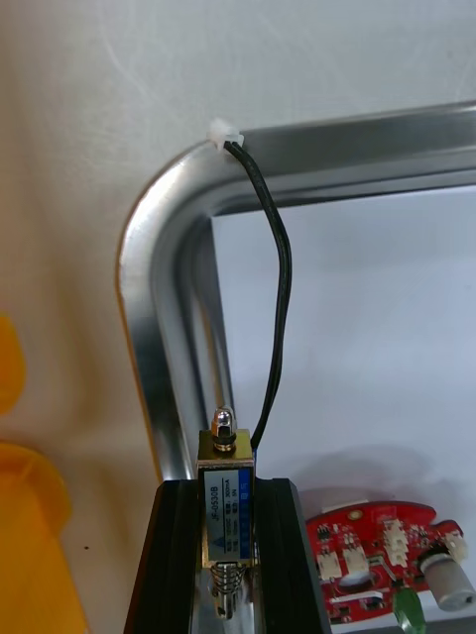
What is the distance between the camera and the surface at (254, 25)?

Approx. 118 mm

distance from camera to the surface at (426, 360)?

Approx. 151 mm

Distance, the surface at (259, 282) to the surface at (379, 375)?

Approx. 61 mm

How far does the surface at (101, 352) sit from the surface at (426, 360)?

Approx. 125 mm

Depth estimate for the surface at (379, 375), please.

Approx. 151 mm

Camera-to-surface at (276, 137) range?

Approx. 101 mm

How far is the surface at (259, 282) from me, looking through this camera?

Approx. 138 mm

